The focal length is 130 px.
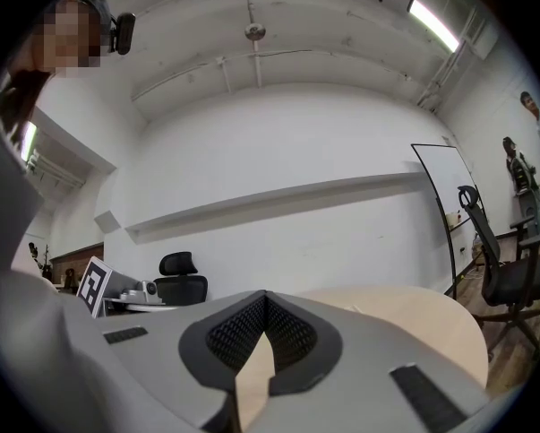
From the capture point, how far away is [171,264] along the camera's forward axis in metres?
0.870

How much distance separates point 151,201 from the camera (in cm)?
94.4

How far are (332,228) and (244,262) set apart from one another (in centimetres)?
71.4

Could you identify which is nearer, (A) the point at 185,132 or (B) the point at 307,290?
(B) the point at 307,290

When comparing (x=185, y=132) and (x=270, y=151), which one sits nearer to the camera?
(x=270, y=151)

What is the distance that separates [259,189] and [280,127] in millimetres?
661

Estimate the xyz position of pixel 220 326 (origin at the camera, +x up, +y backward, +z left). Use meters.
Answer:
(-0.061, -0.059, 0.027)

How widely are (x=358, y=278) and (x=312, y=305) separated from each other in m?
1.101

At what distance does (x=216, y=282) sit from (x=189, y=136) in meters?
1.383

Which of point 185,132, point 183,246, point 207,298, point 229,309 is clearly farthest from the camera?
point 185,132

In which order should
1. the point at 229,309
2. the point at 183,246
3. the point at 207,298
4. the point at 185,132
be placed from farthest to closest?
the point at 185,132, the point at 183,246, the point at 207,298, the point at 229,309

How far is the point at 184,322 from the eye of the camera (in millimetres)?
54

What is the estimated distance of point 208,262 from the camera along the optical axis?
94.4 centimetres

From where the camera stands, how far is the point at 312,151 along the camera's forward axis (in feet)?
3.297

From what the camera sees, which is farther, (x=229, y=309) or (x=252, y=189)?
(x=252, y=189)

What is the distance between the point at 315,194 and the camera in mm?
1056

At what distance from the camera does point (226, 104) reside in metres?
1.251

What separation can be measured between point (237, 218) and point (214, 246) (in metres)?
0.281

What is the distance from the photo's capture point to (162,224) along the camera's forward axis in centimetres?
102.0

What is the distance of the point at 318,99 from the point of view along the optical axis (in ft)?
4.050

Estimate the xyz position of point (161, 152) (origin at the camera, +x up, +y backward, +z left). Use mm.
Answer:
(667, -1098, 1115)

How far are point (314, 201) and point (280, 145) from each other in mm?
529

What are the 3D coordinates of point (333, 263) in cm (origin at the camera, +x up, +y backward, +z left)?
(-34.1, -91.4, -47.0)
